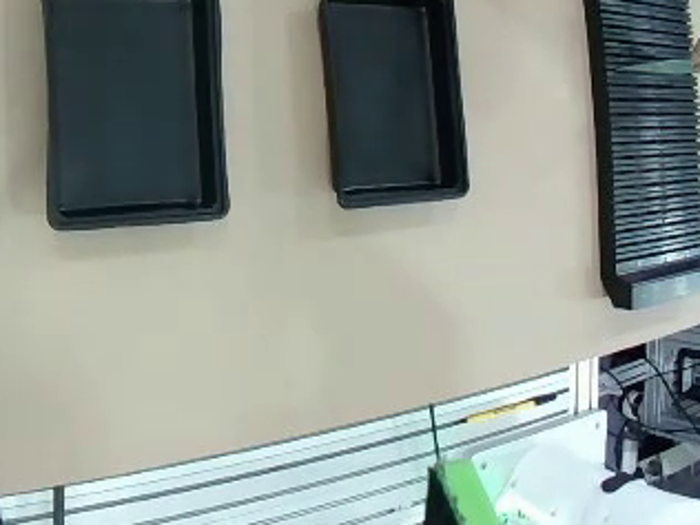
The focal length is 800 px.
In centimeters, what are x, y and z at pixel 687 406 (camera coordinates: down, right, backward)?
(40.8, 97.8, -213.0)

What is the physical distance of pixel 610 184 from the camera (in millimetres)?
836

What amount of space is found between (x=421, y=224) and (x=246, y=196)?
0.177m

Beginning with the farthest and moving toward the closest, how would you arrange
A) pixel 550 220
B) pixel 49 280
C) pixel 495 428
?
pixel 495 428, pixel 550 220, pixel 49 280

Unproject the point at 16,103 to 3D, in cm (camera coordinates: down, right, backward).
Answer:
(-11.7, -24.1, -53.6)

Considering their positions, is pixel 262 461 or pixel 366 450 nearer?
pixel 262 461

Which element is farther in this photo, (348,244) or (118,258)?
(348,244)

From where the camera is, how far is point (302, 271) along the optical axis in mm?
672

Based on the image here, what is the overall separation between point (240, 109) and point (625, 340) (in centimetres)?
54.0

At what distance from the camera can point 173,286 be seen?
0.614 meters

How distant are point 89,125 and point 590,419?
31.36 inches

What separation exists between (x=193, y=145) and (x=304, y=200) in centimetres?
10.9

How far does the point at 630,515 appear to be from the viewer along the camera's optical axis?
0.849 m

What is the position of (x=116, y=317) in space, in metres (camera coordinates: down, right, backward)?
(0.043, -0.178, -0.592)

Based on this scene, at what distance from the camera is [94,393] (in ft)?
1.927

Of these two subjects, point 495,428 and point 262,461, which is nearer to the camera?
point 262,461

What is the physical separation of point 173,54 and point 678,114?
60.9 centimetres

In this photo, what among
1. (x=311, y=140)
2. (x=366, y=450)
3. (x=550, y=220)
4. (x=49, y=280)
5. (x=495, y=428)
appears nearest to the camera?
(x=49, y=280)

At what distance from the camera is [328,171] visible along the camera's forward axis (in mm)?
676

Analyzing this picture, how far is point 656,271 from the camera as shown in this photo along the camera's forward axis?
86.8 centimetres

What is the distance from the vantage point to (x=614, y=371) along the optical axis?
2122 millimetres

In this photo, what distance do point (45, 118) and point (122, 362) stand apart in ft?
0.646

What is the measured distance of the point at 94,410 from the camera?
58.8 cm
